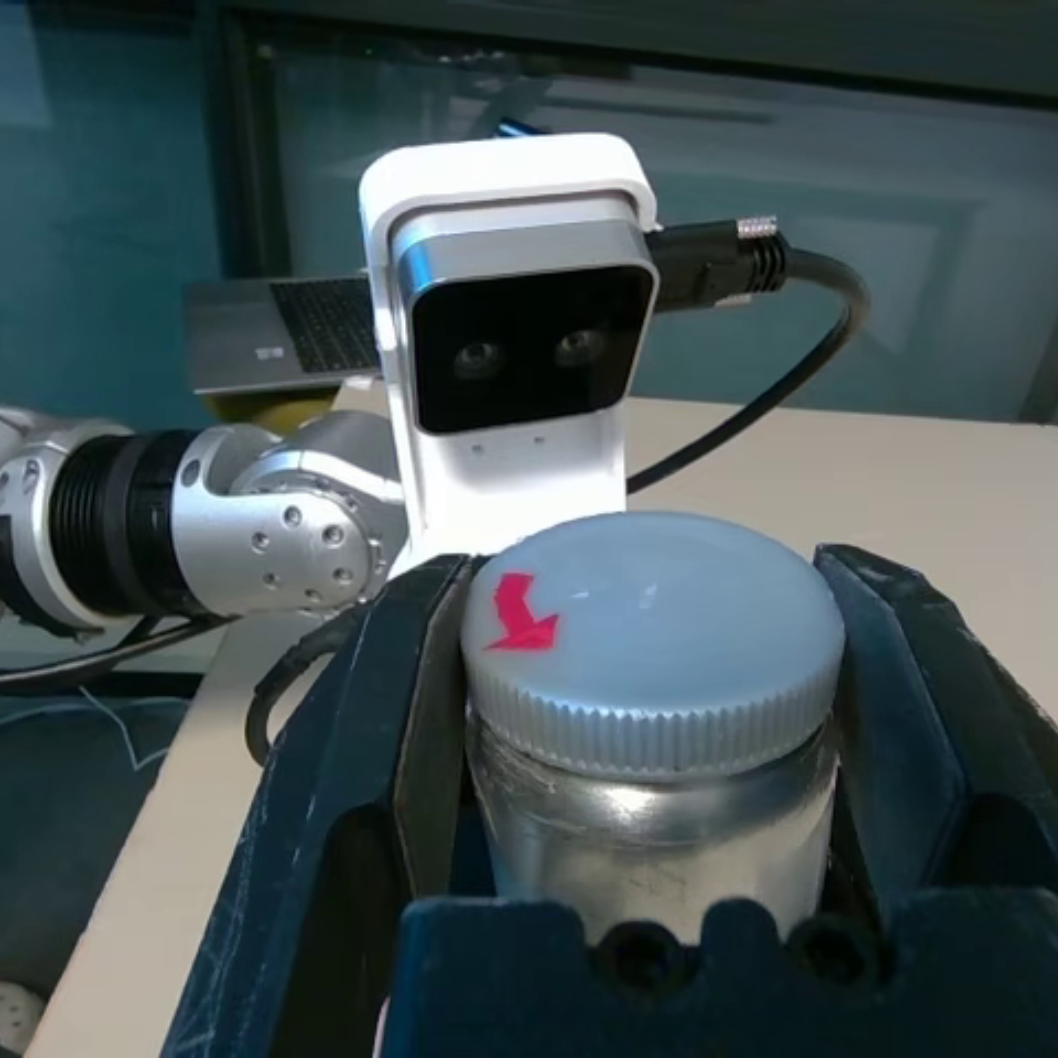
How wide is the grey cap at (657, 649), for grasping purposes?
4.5 centimetres.
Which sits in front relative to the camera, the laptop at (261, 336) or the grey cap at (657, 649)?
The grey cap.
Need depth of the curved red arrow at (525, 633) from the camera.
10.5 centimetres.
